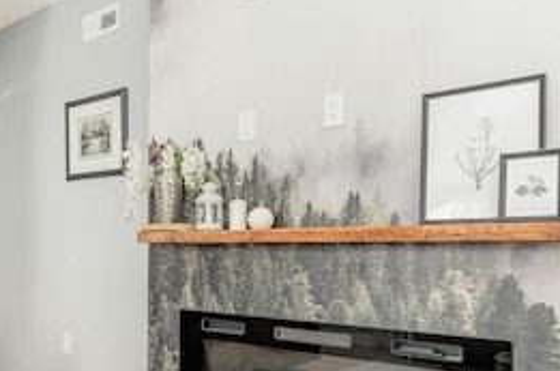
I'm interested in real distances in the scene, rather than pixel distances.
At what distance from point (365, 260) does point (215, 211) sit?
71 centimetres

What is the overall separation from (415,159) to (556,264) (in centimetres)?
57

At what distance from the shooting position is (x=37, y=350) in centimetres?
356

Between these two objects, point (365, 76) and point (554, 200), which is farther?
point (365, 76)

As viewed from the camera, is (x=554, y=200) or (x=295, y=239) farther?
(x=295, y=239)

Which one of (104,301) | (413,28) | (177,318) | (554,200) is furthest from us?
(104,301)

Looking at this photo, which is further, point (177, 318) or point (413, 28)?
point (177, 318)

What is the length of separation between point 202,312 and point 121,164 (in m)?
1.06

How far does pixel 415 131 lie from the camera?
7.55ft

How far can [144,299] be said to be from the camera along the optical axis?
3132 millimetres

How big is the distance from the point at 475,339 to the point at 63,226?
2.49 m

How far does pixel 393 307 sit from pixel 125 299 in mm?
1630

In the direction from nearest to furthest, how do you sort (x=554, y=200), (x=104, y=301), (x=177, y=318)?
(x=554, y=200) → (x=177, y=318) → (x=104, y=301)

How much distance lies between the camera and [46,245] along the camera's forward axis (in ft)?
11.8

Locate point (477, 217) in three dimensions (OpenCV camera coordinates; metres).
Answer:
(0.62, 0.12, 2.11)

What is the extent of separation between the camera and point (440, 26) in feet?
7.57

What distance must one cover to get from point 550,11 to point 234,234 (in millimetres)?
1317

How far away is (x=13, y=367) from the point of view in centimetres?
367

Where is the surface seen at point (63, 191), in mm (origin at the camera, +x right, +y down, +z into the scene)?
(-1401, 39, 3558)

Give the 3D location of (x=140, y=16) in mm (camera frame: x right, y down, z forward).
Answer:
(-810, -948, 3306)

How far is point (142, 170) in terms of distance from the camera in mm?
2845

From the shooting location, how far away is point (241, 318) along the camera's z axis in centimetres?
263

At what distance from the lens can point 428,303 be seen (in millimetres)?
2172
